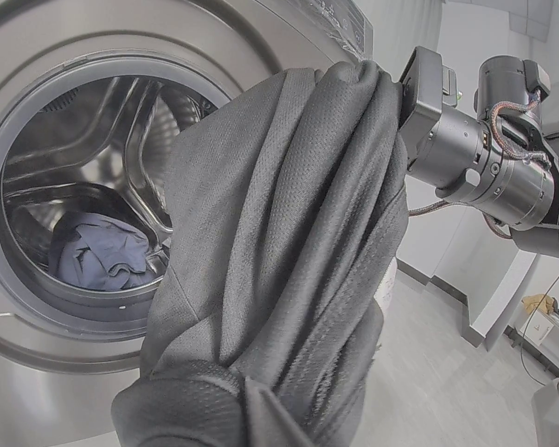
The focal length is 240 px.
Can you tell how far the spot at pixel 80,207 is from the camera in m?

It's roughly 0.384m from the lens.

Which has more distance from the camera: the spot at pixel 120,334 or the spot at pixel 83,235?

The more distant is the spot at pixel 83,235.

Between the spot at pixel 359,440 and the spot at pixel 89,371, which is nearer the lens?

The spot at pixel 89,371, it seems.

